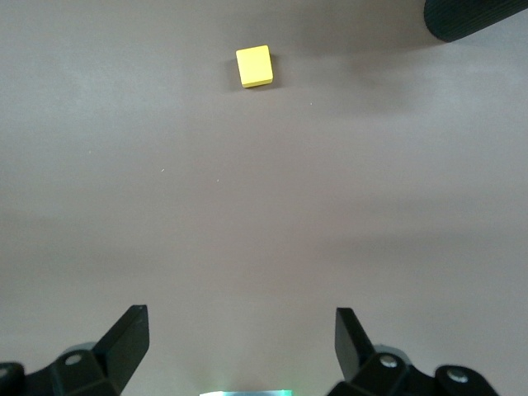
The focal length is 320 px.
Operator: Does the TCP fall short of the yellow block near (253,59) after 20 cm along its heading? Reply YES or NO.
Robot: YES
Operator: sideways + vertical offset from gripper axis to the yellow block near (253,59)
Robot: left: 0.5 cm, then up: 23.3 cm
